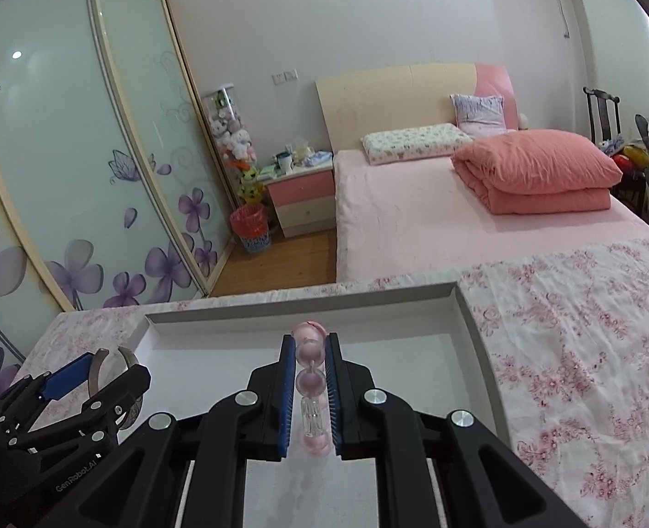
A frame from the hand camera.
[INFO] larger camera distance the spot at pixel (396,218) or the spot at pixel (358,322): The spot at pixel (396,218).
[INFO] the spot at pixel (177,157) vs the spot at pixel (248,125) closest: The spot at pixel (177,157).
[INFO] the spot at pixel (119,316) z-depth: 35.2 centimeters.
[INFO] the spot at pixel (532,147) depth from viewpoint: 78.4 centimeters.
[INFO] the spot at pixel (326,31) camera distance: 147.5 centimeters.
